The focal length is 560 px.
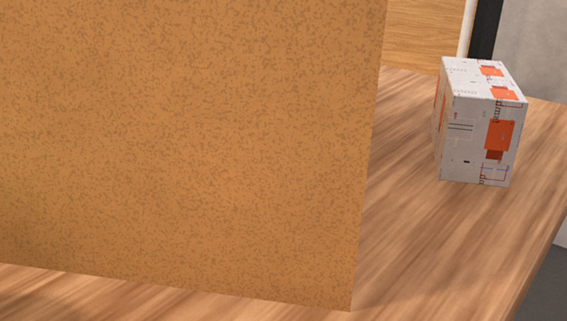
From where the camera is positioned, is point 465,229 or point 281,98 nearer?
point 281,98

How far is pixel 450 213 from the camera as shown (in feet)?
1.376

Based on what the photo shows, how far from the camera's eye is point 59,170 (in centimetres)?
30.6

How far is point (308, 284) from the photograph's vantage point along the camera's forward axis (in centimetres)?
31.2

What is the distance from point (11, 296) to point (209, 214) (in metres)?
0.122

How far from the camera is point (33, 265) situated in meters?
0.338

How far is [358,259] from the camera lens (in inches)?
14.24

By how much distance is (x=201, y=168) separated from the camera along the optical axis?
0.292 metres

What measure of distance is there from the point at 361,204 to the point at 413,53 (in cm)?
169.4

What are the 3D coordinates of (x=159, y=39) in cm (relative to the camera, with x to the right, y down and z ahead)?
(-5.8, -5.7, 26.6)

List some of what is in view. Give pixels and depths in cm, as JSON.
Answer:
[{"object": "box", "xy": [476, 122], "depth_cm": 44.2}]

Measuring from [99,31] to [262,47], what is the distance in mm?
79

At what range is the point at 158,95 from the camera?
10.95 inches

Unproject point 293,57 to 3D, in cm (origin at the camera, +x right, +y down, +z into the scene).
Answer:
(0.4, -4.7, 25.9)

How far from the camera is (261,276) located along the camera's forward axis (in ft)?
1.033

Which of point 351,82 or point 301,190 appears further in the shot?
point 301,190

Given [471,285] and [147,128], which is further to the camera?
[471,285]

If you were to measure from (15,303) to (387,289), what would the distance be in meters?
0.210
